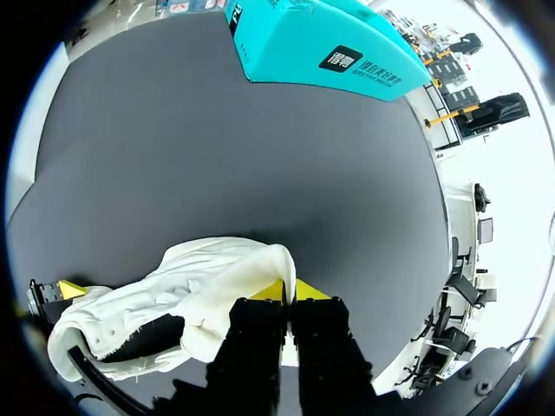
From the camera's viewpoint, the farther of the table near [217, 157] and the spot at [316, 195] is the spot at [316, 195].
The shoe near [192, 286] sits 5.3 inches from the camera.
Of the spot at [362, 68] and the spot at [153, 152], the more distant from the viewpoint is the spot at [362, 68].
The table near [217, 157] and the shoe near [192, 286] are 5.4 inches apart.
